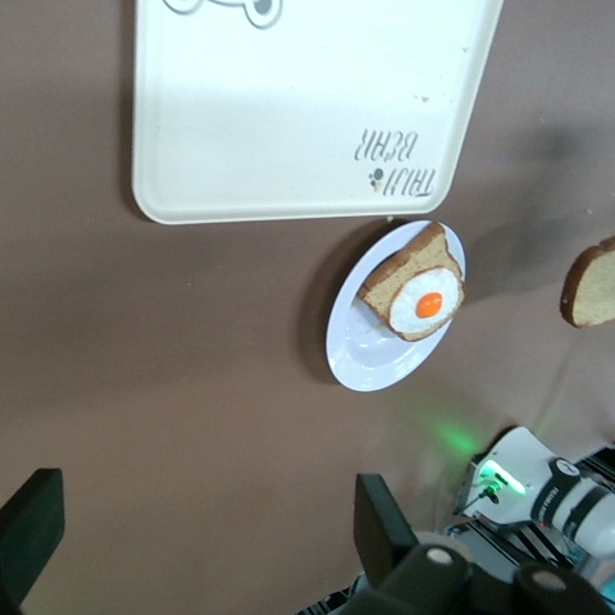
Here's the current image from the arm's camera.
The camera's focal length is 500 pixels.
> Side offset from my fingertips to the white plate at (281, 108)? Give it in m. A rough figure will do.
right: 0.04 m
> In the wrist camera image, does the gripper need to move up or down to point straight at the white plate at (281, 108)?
up
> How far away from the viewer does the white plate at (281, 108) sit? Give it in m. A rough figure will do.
0.43 m
